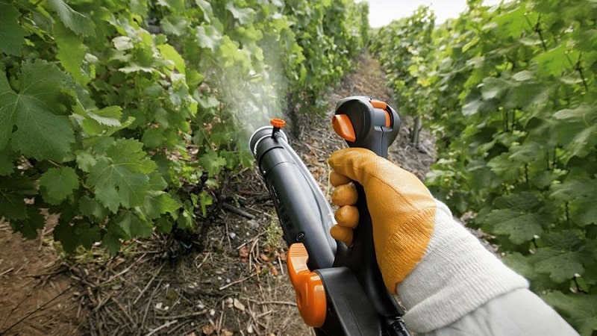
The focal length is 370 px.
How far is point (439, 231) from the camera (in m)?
0.306
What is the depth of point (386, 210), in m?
0.339
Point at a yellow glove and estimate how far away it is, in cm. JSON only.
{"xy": [386, 210], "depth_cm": 33.9}
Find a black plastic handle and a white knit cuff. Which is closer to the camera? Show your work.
Black plastic handle: pixel (362, 250), depth ~ 38.5 cm
White knit cuff: pixel (453, 277), depth ~ 28.1 cm
Depths: 28.1 < 38.5
Answer: white knit cuff
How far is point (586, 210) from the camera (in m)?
0.457
